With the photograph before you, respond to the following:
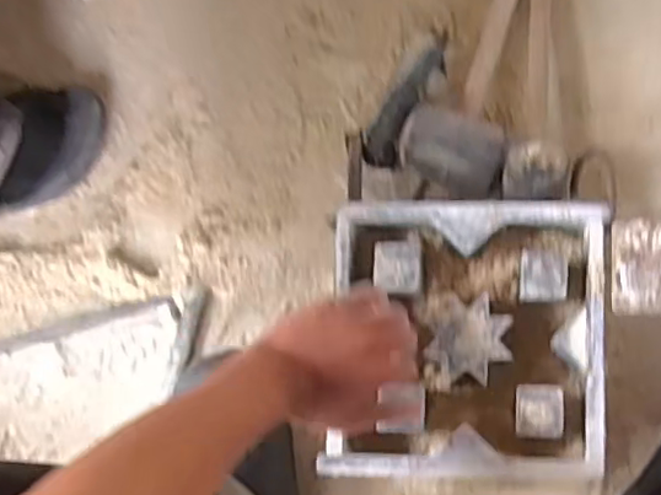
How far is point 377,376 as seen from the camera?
52.0 cm

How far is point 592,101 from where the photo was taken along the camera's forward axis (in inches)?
29.15

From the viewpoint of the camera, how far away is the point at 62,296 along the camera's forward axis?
0.826m

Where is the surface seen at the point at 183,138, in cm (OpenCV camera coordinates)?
(-14.6, -10.9, 83.4)

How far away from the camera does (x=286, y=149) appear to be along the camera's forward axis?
0.805m

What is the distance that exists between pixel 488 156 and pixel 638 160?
164mm

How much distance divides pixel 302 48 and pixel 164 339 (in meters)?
0.341

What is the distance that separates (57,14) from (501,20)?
0.486 metres

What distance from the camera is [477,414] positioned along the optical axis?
612 mm

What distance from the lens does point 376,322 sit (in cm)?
54.1

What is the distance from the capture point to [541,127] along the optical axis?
0.710 m

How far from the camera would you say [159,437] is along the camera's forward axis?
0.364 metres

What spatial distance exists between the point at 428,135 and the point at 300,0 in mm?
236

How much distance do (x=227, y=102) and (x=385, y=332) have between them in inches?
15.25

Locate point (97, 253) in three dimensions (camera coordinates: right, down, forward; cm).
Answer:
(-23.4, 1.3, 82.2)

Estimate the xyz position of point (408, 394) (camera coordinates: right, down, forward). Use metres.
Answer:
(0.066, 0.122, 0.585)

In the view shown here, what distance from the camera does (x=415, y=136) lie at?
0.706 metres
